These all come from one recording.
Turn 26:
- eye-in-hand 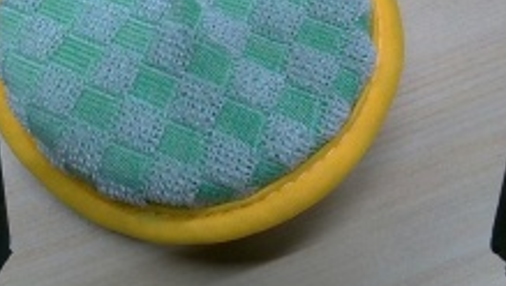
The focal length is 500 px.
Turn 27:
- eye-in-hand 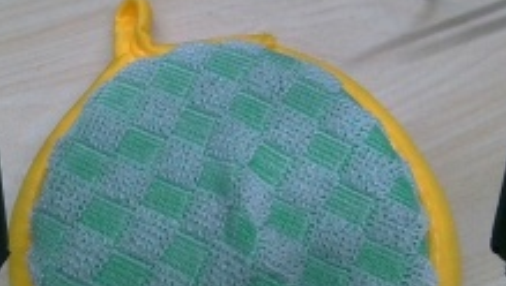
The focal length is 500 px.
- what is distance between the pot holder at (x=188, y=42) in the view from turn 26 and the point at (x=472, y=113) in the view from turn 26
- 9.2 centimeters.
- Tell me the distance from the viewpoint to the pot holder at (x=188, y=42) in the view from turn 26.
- 12.8 centimeters.
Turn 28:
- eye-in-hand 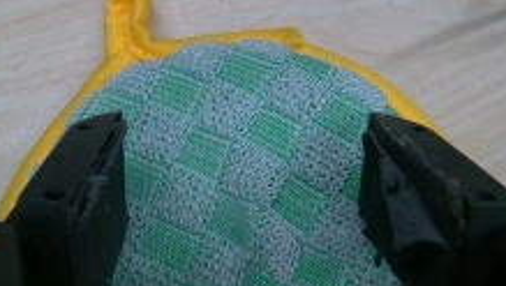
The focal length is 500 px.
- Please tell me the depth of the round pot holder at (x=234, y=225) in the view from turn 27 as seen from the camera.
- 12.7 centimeters.
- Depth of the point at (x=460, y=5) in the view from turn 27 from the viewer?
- 19.4 centimeters.
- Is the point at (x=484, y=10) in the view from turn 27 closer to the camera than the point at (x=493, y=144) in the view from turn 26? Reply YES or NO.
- NO.
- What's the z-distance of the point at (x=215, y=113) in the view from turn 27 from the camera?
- 14.0 centimeters.
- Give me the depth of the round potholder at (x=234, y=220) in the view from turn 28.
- 10.8 centimeters.
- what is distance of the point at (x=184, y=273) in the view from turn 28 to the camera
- 10.5 centimeters.
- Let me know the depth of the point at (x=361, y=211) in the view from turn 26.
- 15.2 centimeters.
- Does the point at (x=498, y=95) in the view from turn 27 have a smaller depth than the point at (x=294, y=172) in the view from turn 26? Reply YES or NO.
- NO.
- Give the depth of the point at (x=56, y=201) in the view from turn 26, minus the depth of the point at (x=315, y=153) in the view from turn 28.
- 3.5 centimeters.
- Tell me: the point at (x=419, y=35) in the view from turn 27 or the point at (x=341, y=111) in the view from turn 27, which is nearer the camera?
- The point at (x=341, y=111) in the view from turn 27.
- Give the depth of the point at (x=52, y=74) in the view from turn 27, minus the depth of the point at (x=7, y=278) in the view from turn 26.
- 3.0 centimeters.
